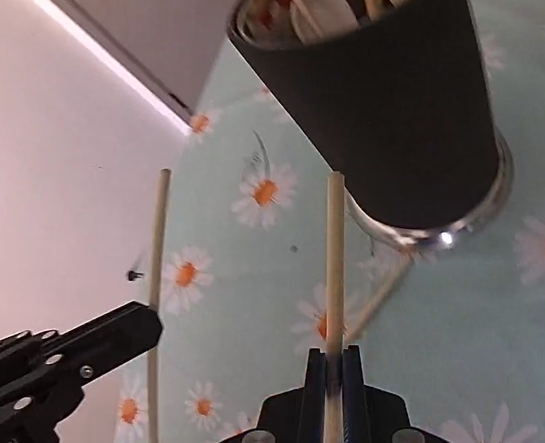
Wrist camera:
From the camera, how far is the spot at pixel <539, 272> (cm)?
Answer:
20.2 cm.
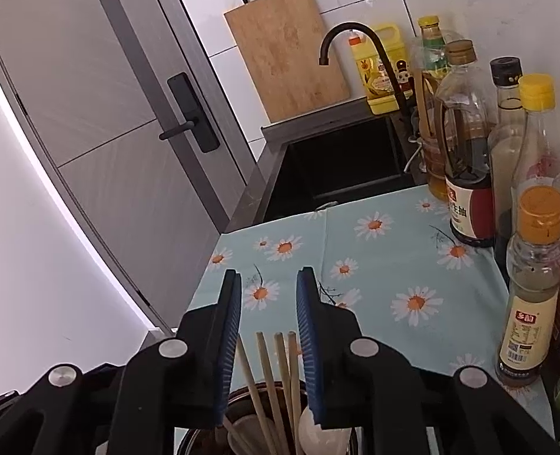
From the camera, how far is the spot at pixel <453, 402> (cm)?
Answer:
6.7 cm.
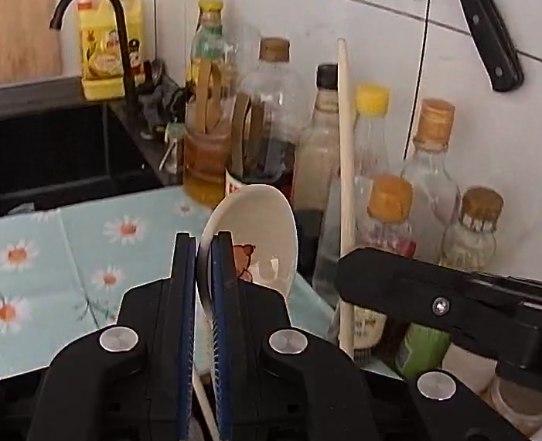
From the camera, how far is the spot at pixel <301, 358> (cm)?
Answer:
8.2 cm.
